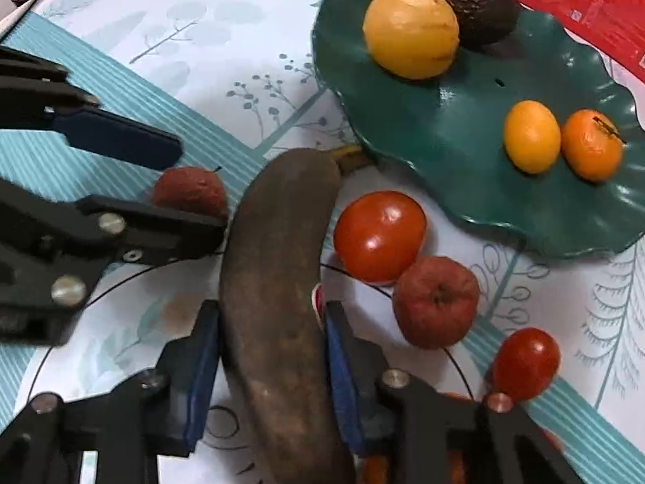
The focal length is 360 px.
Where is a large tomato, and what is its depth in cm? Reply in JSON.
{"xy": [379, 236], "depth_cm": 11.6}
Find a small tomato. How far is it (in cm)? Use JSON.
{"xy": [525, 363], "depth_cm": 9.3}
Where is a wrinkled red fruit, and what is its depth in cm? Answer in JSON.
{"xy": [437, 309], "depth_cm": 10.3}
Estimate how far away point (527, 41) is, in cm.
19.6
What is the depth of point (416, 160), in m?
0.138
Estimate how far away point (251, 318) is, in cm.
10.0
